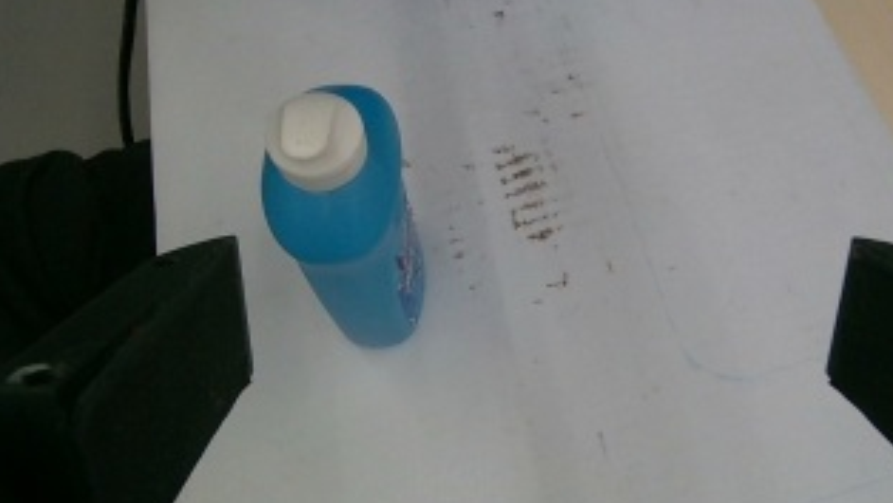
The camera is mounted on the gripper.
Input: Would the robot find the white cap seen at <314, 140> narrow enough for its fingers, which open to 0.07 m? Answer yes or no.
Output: yes
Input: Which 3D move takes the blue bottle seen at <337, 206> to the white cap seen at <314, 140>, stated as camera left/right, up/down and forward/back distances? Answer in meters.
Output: 0.002 m to the left, 0.020 m up and 0.022 m back
